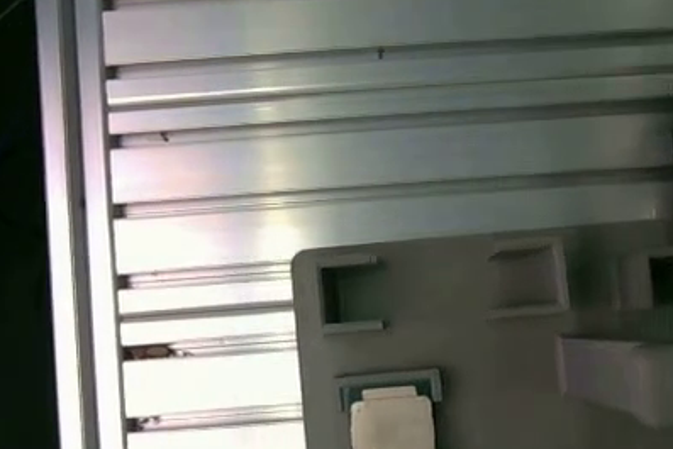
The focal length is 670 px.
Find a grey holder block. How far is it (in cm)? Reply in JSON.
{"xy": [663, 383], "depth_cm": 23.1}
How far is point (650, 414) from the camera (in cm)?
23.4
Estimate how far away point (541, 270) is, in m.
0.36
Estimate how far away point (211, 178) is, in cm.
37.5
